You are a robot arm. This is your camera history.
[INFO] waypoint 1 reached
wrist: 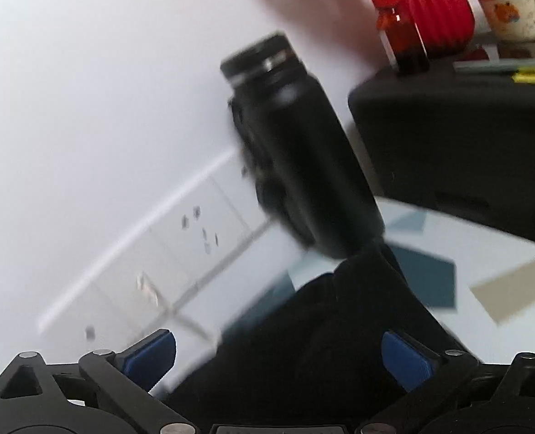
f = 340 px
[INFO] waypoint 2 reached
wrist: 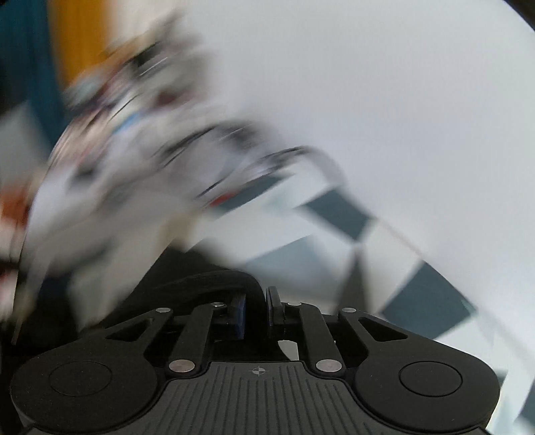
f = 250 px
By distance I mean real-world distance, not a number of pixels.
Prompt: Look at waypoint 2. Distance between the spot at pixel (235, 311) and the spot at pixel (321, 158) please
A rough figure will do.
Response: ~33 centimeters

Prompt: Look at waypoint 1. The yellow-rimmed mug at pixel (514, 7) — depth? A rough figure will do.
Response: ~25 centimeters

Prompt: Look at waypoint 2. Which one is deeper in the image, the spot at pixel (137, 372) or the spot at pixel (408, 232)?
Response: the spot at pixel (408, 232)

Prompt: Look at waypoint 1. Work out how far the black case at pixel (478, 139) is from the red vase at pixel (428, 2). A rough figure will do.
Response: ~18 centimeters

